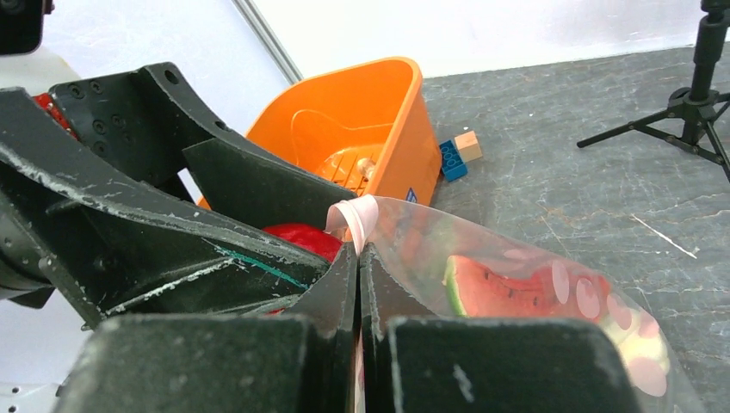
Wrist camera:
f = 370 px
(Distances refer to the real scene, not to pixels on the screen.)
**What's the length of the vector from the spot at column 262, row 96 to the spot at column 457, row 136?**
~53.5 cm

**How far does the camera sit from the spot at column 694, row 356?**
~30.0 cm

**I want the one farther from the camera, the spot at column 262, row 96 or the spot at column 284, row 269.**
the spot at column 262, row 96

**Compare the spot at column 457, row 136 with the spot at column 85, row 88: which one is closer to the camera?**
the spot at column 85, row 88

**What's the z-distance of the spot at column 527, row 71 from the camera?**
~61.2 cm

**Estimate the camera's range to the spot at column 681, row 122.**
~41.8 cm

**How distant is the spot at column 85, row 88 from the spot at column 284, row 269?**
~10.9 cm

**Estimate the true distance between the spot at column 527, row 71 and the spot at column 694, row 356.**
~46.6 cm

